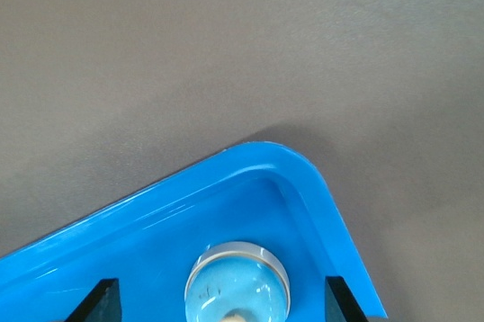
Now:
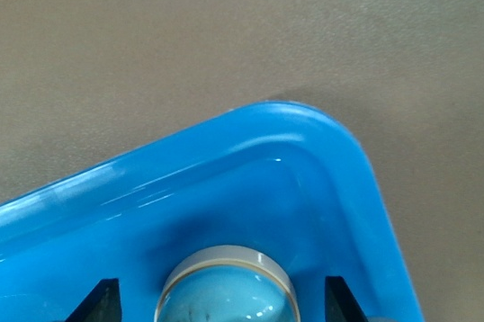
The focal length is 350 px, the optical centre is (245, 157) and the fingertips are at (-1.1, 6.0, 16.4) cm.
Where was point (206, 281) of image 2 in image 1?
[219, 267]
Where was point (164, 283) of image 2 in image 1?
[190, 270]
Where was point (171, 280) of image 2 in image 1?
[195, 267]
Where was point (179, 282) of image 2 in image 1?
[200, 269]
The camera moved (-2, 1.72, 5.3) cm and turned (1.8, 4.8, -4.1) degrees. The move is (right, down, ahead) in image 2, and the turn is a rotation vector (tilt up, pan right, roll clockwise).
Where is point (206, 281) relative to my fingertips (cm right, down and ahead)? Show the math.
In image 1: (219, 267)
Lens distortion: small
With the camera's turn undone = (219, 267) rotated by (-1.8, -4.8, 4.1) degrees = (180, 277)
Shift in x = 180 − 206 = -26 px
Pixels from centre = 180 − 245 = -65 px
Depth = (focal length × move right − pixels from centre × move ahead) / shift = (350 × (-2) − (-65) × 5.3) / (-26) = (-700 − (-344.5)) / (-26) = -355.5 / (-26) = 13.7 cm
Right of the camera = (x − centre x) × depth / focal length = (206 − 245) × 13.7 / 350 = -1.5 cm
Down from the camera = (y − centre y) × depth / focal length = (281 − 157) × 13.7 / 350 = 4.9 cm
Offset = (right, down, depth) − fingertips = (-1.5, 4.9, 13.7) − (-1.1, 6.0, 16.4) = (-0.4, -1.1, -2.7) cm
Is that point where the fingertips would close? maybe
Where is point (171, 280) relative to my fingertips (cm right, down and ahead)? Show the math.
In image 1: (195, 267)
Lens distortion: small
With the camera's turn undone = (195, 267) rotated by (-1.8, -4.8, 4.1) degrees = (156, 276)
Shift in x = 156 − 171 = -15 px
Pixels from centre = 156 − 245 = -89 px
Depth = (focal length × move right − pixels from centre × move ahead) / shift = (350 × (-2) − (-89) × 5.3) / (-15) = (-700 − (-471.7)) / (-15) = -228.3 / (-15) = 15.2 cm
Right of the camera = (x − centre x) × depth / focal length = (171 − 245) × 15.2 / 350 = -3.2 cm
Down from the camera = (y − centre y) × depth / focal length = (280 − 157) × 15.2 / 350 = 5.3 cm
Offset = (right, down, depth) − fingertips = (-3.2, 5.3, 15.2) − (-1.1, 6.0, 16.4) = (-2.1, -0.7, -1.2) cm
Is that point where the fingertips would close? maybe
